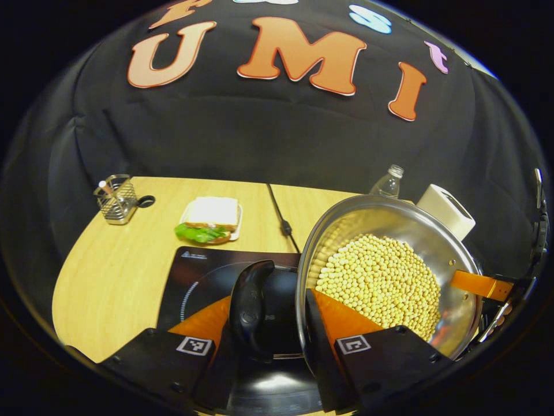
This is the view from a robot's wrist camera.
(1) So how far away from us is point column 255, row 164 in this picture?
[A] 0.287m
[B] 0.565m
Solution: B
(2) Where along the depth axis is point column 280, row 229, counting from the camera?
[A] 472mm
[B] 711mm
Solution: A
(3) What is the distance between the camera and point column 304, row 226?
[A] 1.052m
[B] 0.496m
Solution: B
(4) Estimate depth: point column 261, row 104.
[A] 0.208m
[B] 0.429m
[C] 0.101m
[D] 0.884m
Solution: B
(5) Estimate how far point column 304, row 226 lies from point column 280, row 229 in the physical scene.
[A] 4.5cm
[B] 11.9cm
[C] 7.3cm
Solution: C
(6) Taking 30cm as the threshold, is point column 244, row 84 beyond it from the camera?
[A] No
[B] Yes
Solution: B
